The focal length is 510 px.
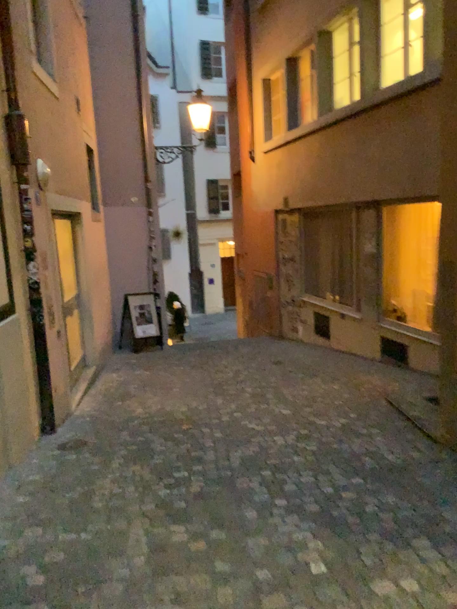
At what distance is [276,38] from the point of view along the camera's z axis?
3264 millimetres

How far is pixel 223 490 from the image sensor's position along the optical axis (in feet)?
10.3

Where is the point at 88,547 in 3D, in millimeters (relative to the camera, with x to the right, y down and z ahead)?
(-686, 1228, 2496)

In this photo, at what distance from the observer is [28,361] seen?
418 centimetres

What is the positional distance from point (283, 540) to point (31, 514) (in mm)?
1445

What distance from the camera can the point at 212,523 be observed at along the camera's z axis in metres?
2.73

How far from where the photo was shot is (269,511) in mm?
2867

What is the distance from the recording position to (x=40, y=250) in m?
4.66

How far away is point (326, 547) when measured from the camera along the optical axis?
8.16ft

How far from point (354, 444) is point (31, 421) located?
100 inches

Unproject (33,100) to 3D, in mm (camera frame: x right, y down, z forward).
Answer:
(-1843, -1880, 4816)

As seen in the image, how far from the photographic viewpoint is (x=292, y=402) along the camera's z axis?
4.90m

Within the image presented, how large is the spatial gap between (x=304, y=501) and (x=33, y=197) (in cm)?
334

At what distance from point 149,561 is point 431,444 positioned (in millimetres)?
2339

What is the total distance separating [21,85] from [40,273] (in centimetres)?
164

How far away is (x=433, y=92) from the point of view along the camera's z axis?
3699mm

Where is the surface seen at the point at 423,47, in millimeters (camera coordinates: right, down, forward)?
(1345, -1716, 3477)

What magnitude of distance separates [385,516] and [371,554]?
1.45 ft
